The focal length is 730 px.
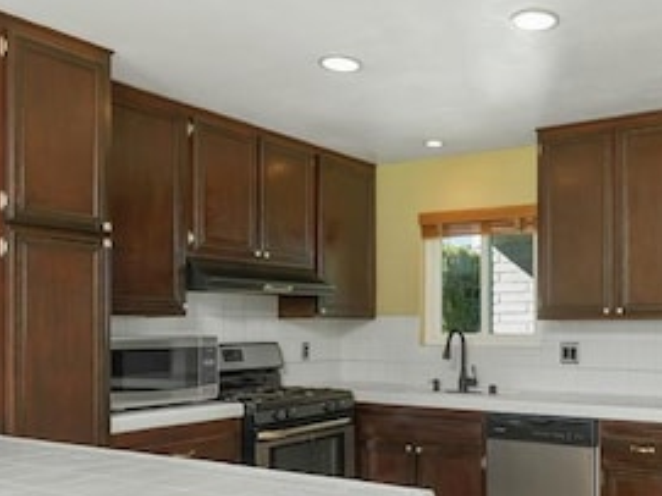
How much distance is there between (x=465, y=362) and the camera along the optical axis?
169 inches

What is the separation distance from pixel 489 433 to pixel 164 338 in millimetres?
1664

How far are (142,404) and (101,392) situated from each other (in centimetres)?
45

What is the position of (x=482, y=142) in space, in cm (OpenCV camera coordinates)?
(90, -61, 425)

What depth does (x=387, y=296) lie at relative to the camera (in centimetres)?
483

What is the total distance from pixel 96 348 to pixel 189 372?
734 mm

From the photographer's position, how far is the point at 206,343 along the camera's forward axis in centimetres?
371

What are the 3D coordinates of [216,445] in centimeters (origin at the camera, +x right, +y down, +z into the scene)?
(-51, 93, 352)

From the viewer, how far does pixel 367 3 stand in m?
2.52

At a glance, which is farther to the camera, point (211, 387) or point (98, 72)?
point (211, 387)

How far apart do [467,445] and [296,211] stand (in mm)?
1654

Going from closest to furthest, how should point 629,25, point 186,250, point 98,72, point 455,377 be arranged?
point 629,25, point 98,72, point 186,250, point 455,377

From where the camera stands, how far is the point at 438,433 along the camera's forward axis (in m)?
3.87

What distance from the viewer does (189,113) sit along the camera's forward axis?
383cm

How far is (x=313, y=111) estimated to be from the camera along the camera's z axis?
3.82m

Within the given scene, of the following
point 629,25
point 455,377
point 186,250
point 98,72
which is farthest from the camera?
point 455,377

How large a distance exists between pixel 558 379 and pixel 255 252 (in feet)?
6.02

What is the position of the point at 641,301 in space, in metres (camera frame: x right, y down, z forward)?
(1.56, 0.26, 3.44)

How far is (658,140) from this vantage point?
3456 millimetres

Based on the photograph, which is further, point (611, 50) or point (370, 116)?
point (370, 116)

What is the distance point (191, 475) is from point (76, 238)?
1.40m

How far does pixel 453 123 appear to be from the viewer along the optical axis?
3875 mm
